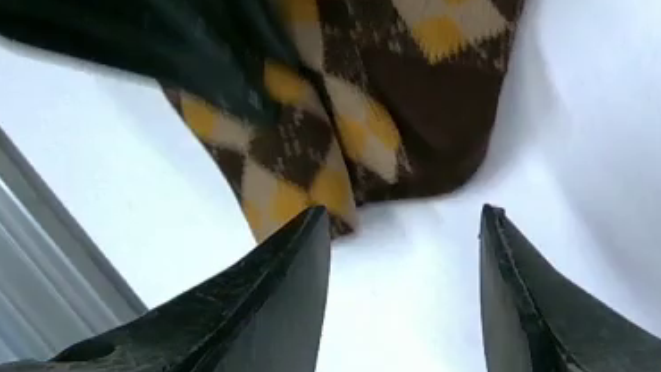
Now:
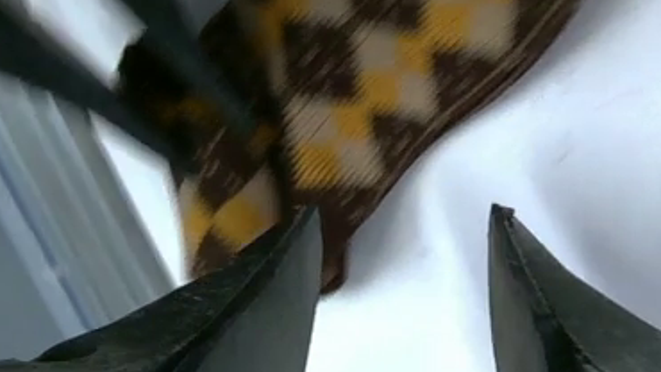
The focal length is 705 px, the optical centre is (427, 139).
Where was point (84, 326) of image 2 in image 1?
[4, 345]
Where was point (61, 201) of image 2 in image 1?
out of view
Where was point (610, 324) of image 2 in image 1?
on the gripper
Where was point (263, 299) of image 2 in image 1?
on the gripper
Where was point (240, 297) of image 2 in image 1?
on the gripper
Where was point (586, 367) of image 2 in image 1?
on the gripper
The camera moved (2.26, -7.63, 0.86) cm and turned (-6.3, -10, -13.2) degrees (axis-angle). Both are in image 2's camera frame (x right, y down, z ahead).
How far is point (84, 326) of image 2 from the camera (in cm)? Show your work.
Same point in image 1: (4, 345)
Lens distortion: small
With the camera's turn undone = (4, 345) rotated by (6.3, 10, 13.2) degrees = (139, 172)
Disparity in y = 172 − 326 = -154 px
Pixels from centre = 172 − 139 = 33 px
Depth = (focal length × move down − pixels from centre × move ahead) ÷ disparity = (705 × (-7.63) − 33 × 0.86) ÷ (-154) = (-5379.15 − 28.38) ÷ (-154) = -5407.53 ÷ (-154) = 35.1 cm
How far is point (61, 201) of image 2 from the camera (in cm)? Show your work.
Same point in image 1: out of view, so can't triangulate
Depth by eye ≈ 32.2 cm
